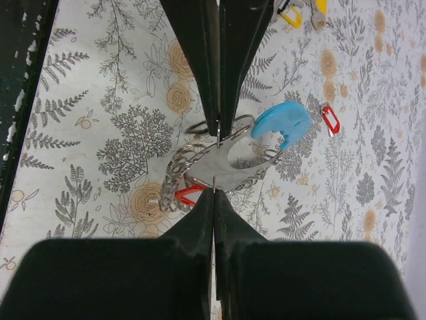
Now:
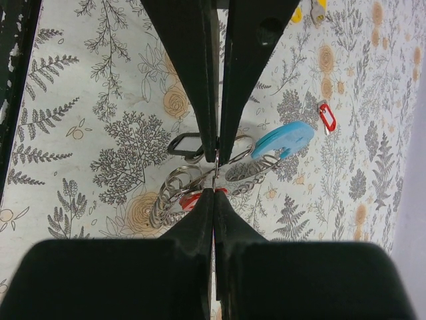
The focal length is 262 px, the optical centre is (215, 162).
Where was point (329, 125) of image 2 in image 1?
[333, 127]
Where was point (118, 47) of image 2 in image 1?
[125, 46]
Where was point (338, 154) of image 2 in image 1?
[343, 156]
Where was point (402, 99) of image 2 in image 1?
[410, 105]
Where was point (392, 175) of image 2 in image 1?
[402, 181]
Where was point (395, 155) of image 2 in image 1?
[405, 161]
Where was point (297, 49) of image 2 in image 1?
[298, 53]
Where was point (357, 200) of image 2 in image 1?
[365, 205]
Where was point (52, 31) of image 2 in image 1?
[66, 30]
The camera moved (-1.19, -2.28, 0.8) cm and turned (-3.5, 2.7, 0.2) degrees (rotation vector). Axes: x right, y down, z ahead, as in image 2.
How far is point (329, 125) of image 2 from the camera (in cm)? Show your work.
Same point in image 1: (333, 127)
Lens distortion: small
With the camera's turn undone = (333, 127) rotated by (3.5, -2.7, -0.2) degrees = (319, 111)
Parallax in y = 111 - 125 = -14 px
Pixels from centre = 111 - 162 = -51 px
Depth = (focal length * move down - pixels from centre * move ahead) / parallax = (262 * (-2.28) - (-51) * 0.8) / (-14) = (-597.36 - (-40.8)) / (-14) = -556.56 / (-14) = 39.8 cm
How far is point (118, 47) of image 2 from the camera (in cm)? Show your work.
Same point in image 1: (125, 46)
Lens distortion: small
With the camera's turn undone = (125, 46) rotated by (3.5, -2.7, -0.2) degrees = (108, 24)
Parallax in y = 24 - 47 = -23 px
Pixels from centre = 24 - 162 = -138 px
Depth = (focal length * move down - pixels from centre * move ahead) / parallax = (262 * (-2.28) - (-138) * 0.8) / (-23) = (-597.36 - (-110.4)) / (-23) = -486.96 / (-23) = 21.2 cm
